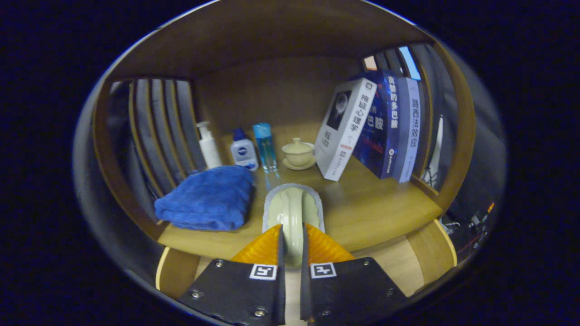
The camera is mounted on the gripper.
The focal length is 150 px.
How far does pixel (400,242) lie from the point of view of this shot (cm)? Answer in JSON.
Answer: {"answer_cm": 14.5}
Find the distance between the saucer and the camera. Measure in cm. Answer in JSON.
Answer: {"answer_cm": 35.7}
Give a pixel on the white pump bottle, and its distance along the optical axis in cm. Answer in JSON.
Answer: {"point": [209, 146], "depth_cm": 35.0}
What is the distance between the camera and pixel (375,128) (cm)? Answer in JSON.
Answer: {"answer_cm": 27.6}
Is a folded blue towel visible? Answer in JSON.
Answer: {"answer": true}
